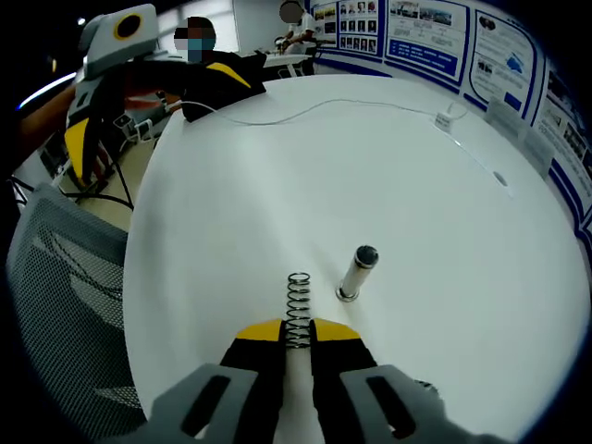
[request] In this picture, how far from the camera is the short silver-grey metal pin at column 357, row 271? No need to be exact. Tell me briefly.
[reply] Depth: 9 cm.
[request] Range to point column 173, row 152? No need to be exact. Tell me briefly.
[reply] 28 cm or so.
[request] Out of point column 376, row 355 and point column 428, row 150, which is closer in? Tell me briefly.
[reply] The nearer one is point column 376, row 355.
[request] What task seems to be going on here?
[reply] A gripper seems to be handling small metal parts on a table, perhaps to put them together.
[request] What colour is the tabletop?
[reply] The tabletop is white.
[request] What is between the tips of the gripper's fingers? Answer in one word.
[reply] Spring
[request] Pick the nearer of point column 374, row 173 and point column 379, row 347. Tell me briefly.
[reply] Point column 379, row 347 is nearer the lens.
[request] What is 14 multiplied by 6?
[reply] 14 multiplied by 6 is 84.
